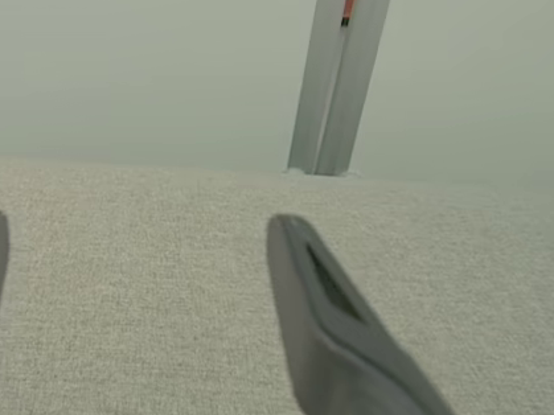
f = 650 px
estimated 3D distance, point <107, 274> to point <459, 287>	19.4 cm
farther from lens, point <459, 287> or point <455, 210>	point <455, 210>
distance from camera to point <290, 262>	10.2 cm
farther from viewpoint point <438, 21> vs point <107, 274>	point <438, 21>
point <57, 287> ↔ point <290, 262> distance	25.2 cm
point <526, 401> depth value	31.8 cm
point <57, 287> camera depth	32.4 cm
